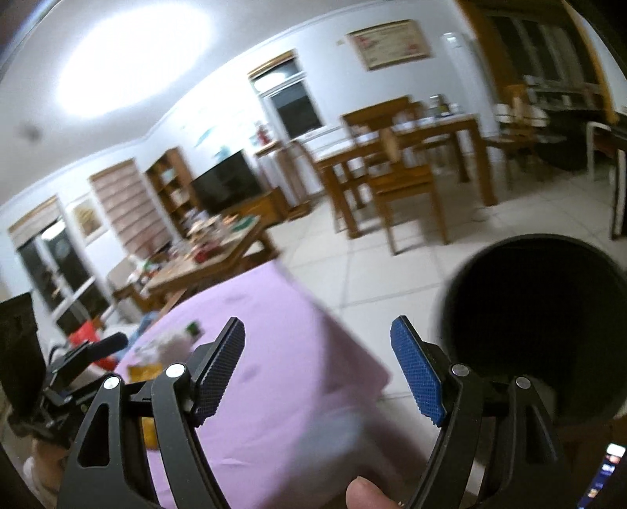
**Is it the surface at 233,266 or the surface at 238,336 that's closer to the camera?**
The surface at 238,336.

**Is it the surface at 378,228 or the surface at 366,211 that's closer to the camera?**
The surface at 378,228.

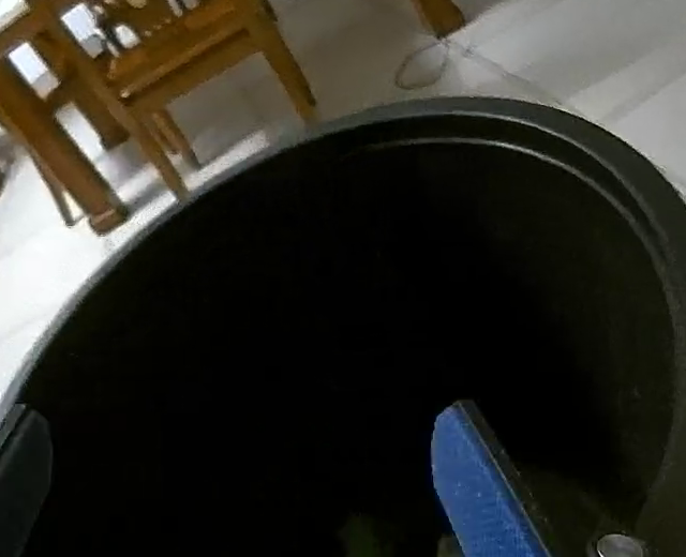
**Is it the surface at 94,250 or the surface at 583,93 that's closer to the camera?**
The surface at 583,93.

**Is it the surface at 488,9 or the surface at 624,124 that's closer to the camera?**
The surface at 624,124.

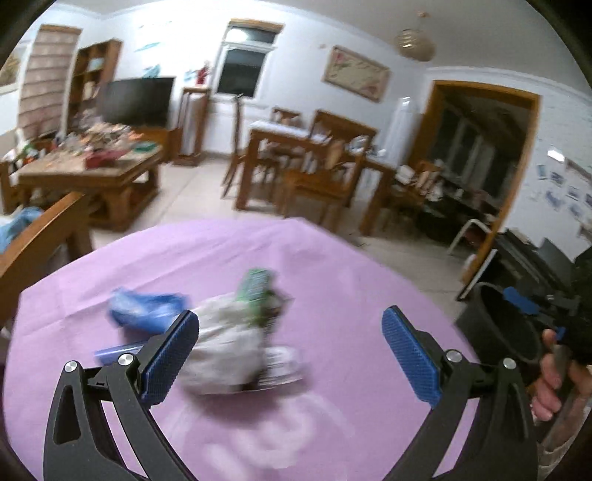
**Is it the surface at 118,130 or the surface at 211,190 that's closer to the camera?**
The surface at 118,130.

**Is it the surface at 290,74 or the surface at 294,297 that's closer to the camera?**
The surface at 294,297.

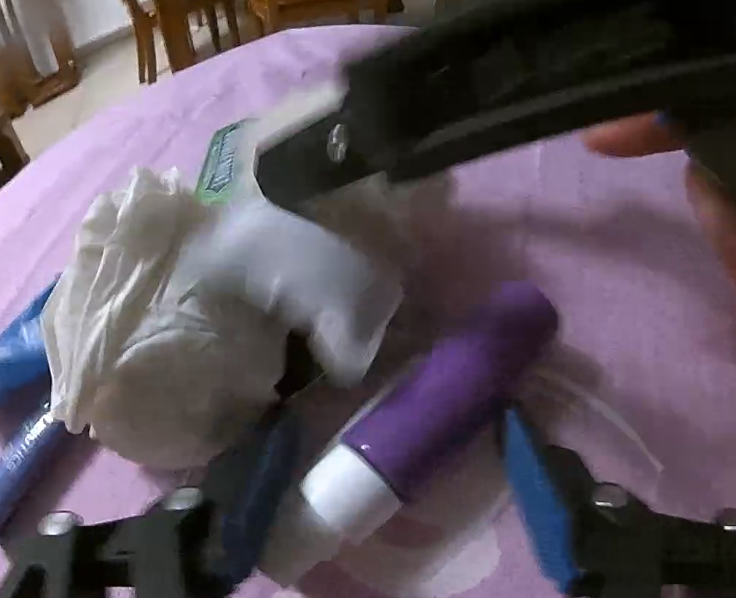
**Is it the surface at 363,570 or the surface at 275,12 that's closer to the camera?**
The surface at 363,570.

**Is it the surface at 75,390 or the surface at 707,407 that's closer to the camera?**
The surface at 75,390.

